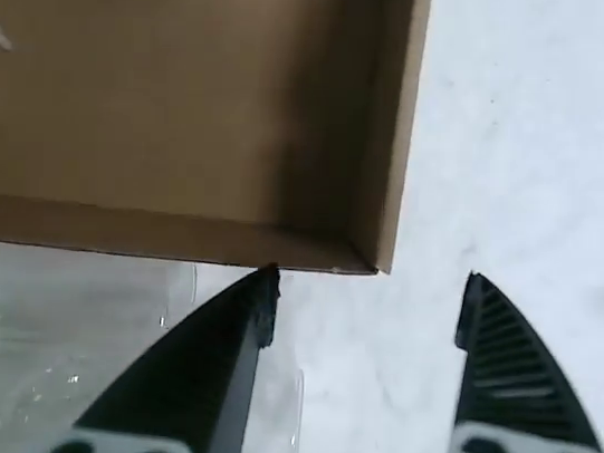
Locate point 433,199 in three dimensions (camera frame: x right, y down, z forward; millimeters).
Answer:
(49, -10, 185)

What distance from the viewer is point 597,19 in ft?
0.570

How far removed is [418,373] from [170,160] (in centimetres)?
12.5

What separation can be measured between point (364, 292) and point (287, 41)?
0.320 feet

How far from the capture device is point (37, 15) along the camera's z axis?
18.5 centimetres

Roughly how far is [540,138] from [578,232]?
0.038 meters

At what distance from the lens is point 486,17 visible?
176 mm

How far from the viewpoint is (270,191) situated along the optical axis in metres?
0.191

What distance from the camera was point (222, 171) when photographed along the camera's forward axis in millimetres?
191

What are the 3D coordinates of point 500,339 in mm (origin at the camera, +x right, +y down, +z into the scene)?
(42, 24, 104)

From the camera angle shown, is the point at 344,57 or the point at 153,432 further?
the point at 344,57

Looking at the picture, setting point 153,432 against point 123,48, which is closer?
point 153,432

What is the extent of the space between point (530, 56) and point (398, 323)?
0.108m

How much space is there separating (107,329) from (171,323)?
0.026 metres

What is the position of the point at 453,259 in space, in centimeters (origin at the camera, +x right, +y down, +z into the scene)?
(5.7, 1.2, 18.8)

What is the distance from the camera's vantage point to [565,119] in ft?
0.586

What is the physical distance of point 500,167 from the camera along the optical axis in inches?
7.18

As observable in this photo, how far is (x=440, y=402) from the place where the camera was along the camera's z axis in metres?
0.196

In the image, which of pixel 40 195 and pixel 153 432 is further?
pixel 40 195

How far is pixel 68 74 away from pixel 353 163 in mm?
109

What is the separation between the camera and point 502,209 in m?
0.184
